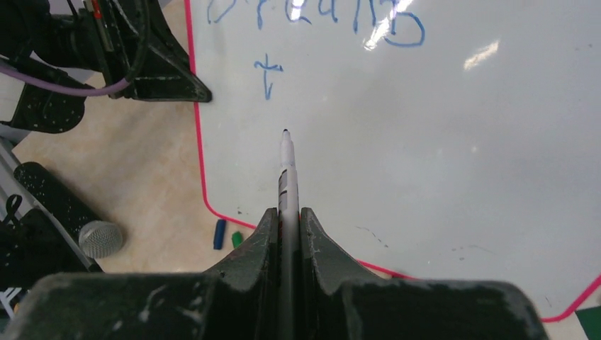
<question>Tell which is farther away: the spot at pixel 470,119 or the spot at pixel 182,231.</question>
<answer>I think the spot at pixel 182,231.</answer>
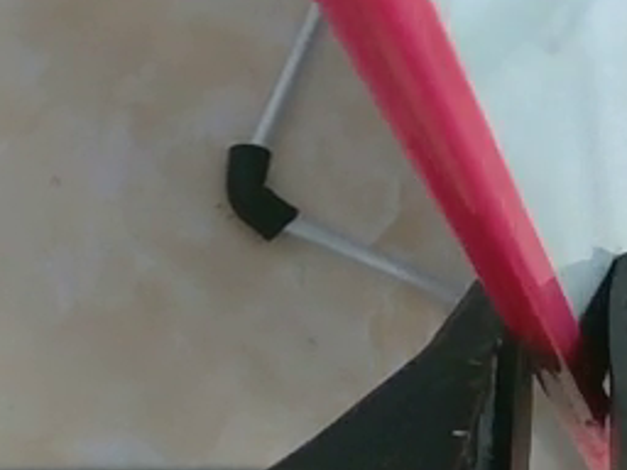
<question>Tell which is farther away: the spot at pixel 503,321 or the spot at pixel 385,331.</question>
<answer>I think the spot at pixel 385,331.</answer>
